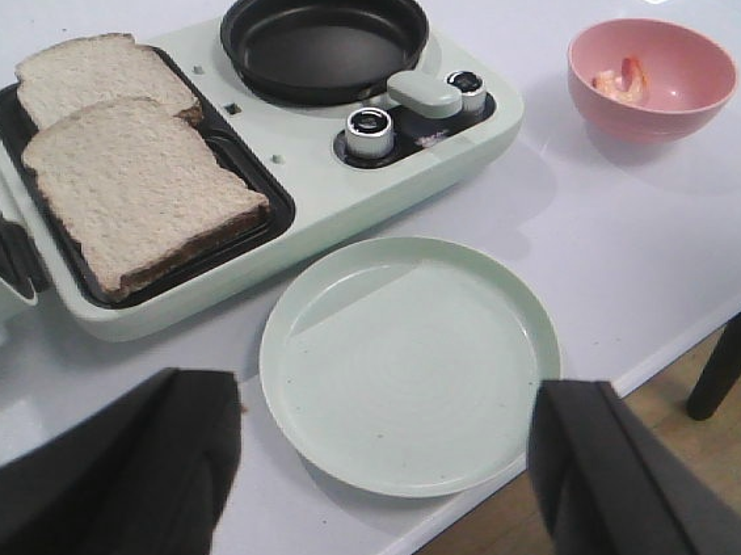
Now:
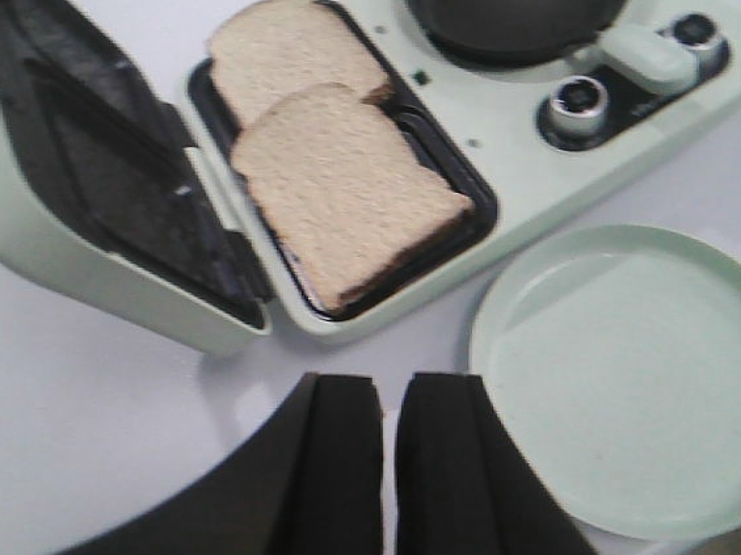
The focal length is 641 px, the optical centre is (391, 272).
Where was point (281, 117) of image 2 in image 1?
[82, 121]
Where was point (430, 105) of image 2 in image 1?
[238, 129]
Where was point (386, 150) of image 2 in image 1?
[187, 153]
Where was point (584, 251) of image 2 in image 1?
[376, 263]
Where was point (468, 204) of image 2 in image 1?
[264, 200]
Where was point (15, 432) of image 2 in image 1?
out of view
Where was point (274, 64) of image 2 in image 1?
[86, 87]
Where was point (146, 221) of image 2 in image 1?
out of view
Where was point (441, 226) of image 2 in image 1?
[236, 219]
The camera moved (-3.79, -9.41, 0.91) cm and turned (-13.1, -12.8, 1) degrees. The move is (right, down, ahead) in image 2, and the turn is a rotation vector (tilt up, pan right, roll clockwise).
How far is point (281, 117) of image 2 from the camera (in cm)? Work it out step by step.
Same point in image 1: (82, 121)
Lens distortion: small
Corrected for the turn = (82, 121) rotated by (13.1, 12.8, -1) degrees = (223, -22)
Parallax in y = -22 - 117 = -139 px
Pixels from centre = -22 - 272 = -294 px
Depth = (focal length * move down - pixels from centre * move ahead) / parallax = (641 * (-9.41) - (-294) * 0.91) / (-139) = (-6031.81 - (-267.54)) / (-139) = -5764.27 / (-139) = 41.5 cm
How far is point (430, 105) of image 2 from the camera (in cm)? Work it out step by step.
Same point in image 1: (238, 129)
Lens distortion: small
Corrected for the turn = (238, 129) rotated by (13.1, 12.8, -1) degrees = (374, -28)
Parallax in y = -28 - 105 = -133 px
Pixels from centre = -28 - 272 = -300 px
Depth = (focal length * move down - pixels from centre * move ahead) / parallax = (641 * (-9.41) - (-300) * 0.91) / (-133) = (-6031.81 - (-273)) / (-133) = -5758.81 / (-133) = 43.3 cm
